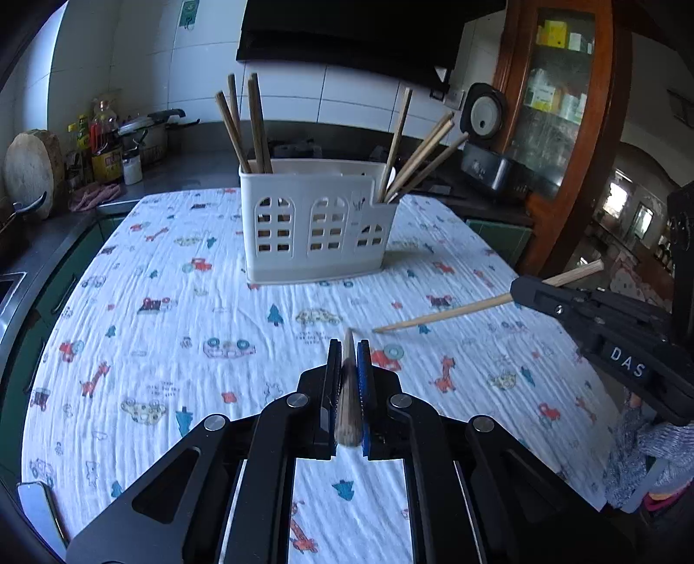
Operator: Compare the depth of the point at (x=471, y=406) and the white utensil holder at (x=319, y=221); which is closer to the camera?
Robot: point at (x=471, y=406)
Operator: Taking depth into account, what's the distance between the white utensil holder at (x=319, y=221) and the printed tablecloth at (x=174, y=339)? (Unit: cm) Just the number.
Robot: 21.0
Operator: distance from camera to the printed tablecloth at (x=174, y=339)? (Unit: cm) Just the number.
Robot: 23.8
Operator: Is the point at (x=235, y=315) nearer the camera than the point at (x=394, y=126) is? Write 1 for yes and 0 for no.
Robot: 1
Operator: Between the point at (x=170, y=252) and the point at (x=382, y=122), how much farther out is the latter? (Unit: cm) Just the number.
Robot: 70.3
